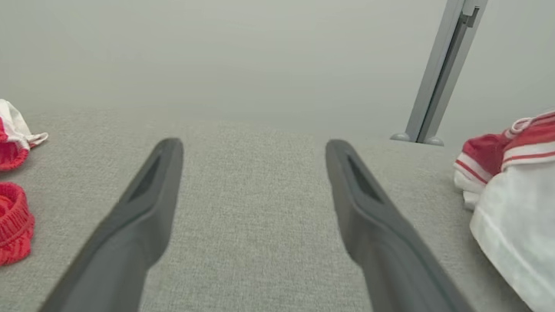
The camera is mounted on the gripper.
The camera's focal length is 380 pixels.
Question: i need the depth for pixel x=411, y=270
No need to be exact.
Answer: 7cm

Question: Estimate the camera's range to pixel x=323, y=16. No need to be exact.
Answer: 67cm

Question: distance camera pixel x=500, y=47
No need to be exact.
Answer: 68cm

